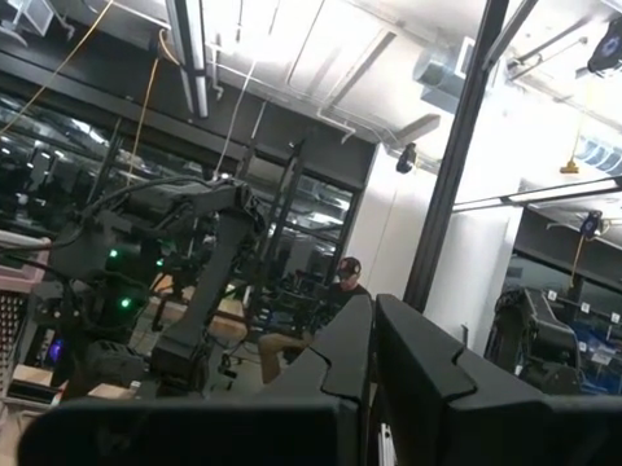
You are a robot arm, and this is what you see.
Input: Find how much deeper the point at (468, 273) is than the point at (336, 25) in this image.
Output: 1.07 meters
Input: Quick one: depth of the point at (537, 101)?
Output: 3.05 meters
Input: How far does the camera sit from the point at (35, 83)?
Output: 4.12 meters
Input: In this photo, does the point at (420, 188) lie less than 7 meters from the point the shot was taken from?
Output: yes
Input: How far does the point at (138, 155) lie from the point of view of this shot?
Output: 4.47 meters
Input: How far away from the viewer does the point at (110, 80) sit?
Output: 4.35 meters
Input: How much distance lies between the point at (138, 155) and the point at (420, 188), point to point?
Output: 3.17 meters
